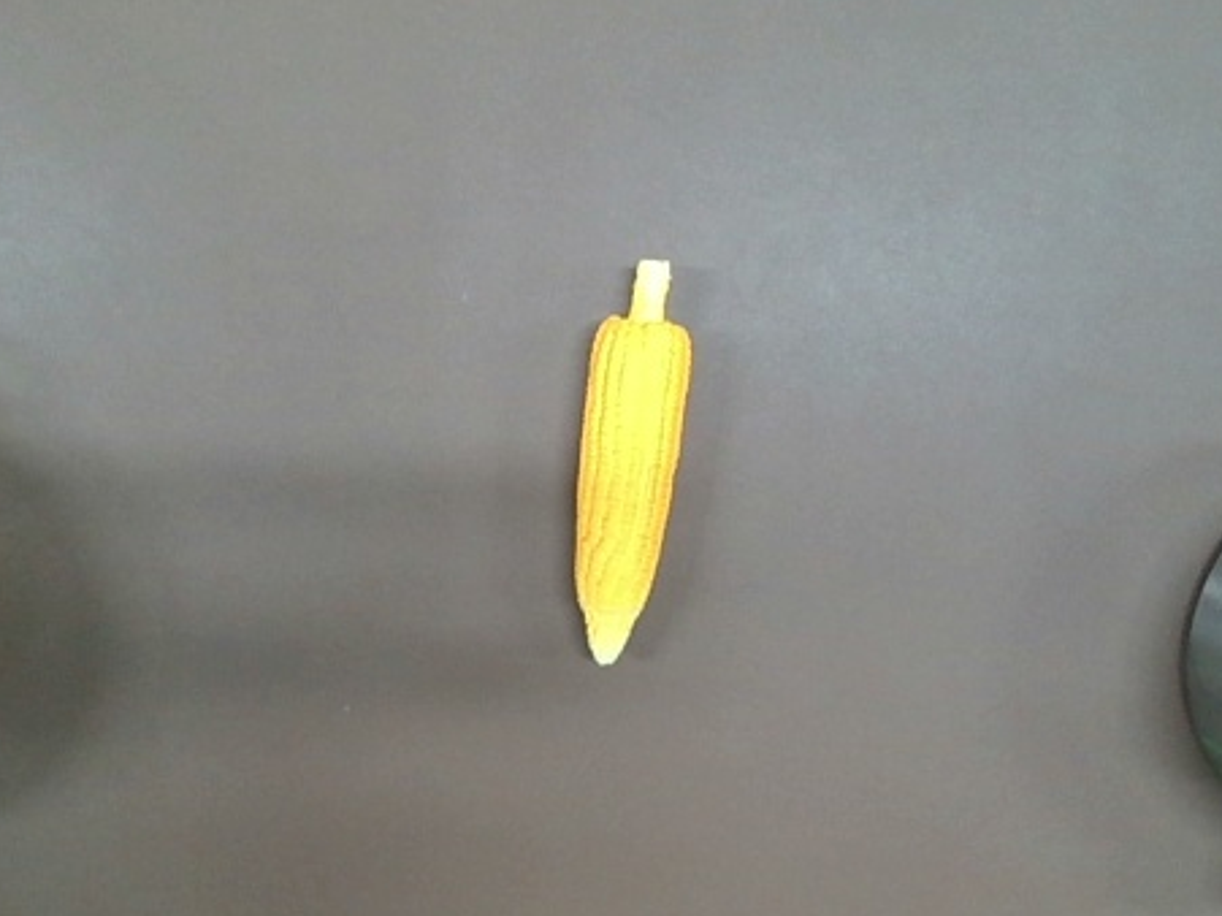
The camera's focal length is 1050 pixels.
The breadth of the corn is about 48 millimetres.
The true length of the corn, not its pixel size, is 210 millimetres.
